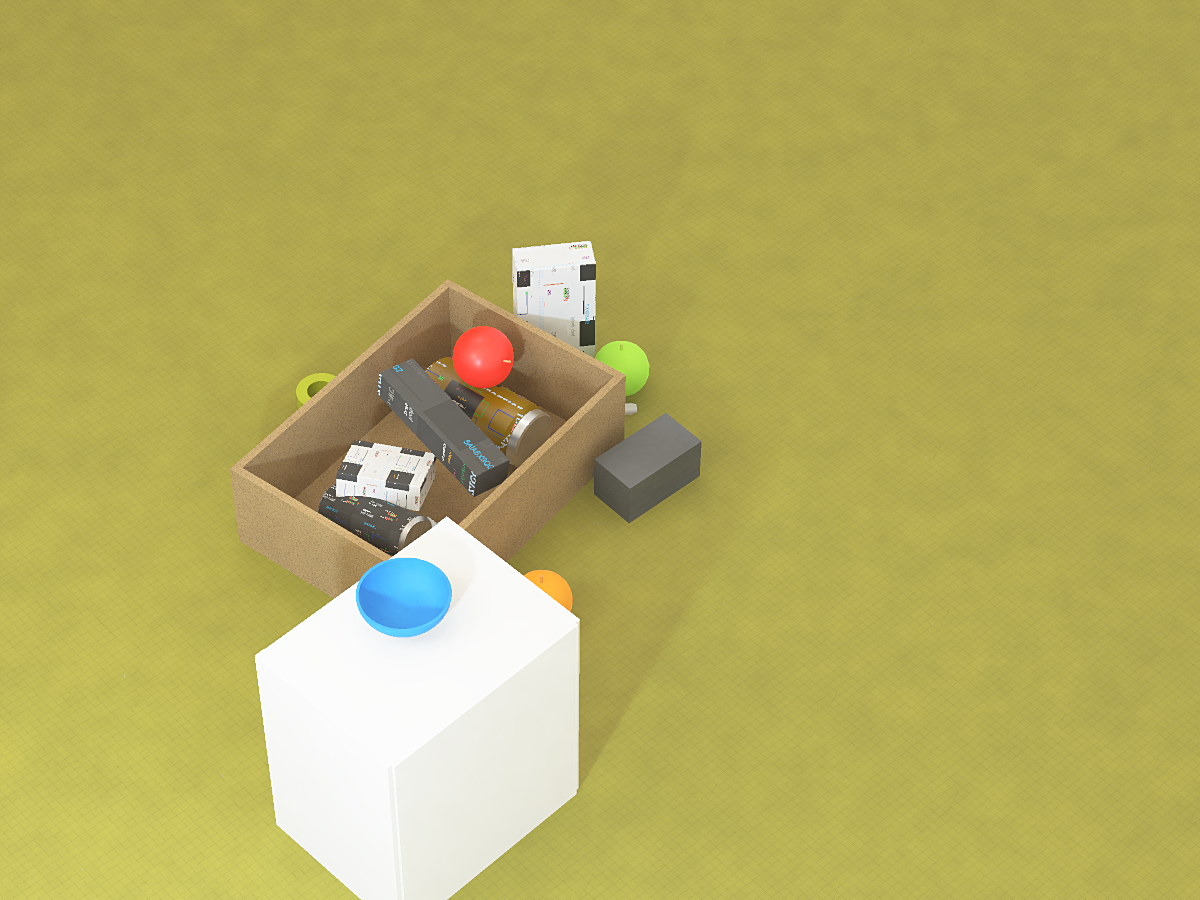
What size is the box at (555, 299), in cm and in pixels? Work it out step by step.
Physical size ≈ 9.5 cm
Edges: (513, 299), (594, 299)
Size in the image = 594 - 513 = 81 px
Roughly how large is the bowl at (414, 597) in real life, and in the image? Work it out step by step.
Physical size ≈ 9.3 cm
Edges: (355, 597), (451, 597)
Size in the image = 451 - 355 = 96 px
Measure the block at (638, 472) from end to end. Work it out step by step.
Physical size ≈ 12.9 cm
Edges: (600, 499), (693, 436)
Size in the image = √((693 - 600)² + (499 - 436)²) = 112 px
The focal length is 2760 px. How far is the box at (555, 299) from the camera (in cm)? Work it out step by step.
Distance = focal length × physical size / size in the image = 2760 × 9.5 / 81 = 323.7 cm
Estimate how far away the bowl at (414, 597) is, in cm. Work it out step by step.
Distance = focal length × physical size / size in the image = 2760 × 9.3 / 96 = 267.4 cm
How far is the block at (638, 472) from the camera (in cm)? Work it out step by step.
Distance = focal length × physical size / size in the image = 2760 × 12.9 / 112 = 317.9 cm
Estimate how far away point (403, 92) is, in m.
3.66
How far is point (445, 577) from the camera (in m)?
2.68
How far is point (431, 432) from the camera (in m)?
3.07
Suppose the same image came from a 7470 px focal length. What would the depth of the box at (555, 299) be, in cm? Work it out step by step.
Distance = focal length × physical size / size in the image = 7470 × 9.5 / 81 = 876.1 cm
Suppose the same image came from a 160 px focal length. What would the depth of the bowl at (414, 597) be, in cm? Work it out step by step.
Distance = focal length × physical size / size in the image = 160 × 9.3 / 96 = 15.5 cm
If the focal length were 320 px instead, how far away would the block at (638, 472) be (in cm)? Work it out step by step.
Distance = focal length × physical size / size in the image = 320 × 12.9 / 112 = 36.9 cm
